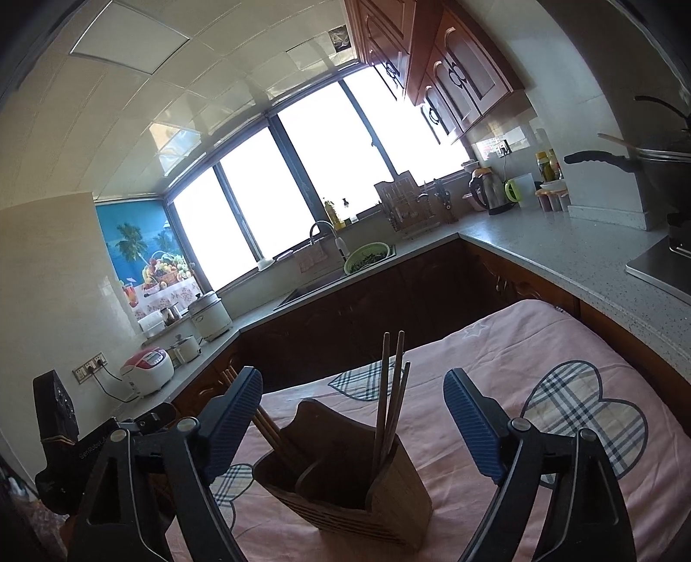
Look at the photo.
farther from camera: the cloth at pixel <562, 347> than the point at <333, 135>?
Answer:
Nope
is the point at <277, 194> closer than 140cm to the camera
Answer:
Nope
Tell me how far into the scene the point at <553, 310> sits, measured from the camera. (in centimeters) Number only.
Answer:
41.2
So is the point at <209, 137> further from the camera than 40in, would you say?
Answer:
Yep
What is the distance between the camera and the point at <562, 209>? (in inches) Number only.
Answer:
29.4
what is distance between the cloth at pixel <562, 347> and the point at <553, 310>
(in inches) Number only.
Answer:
5.3
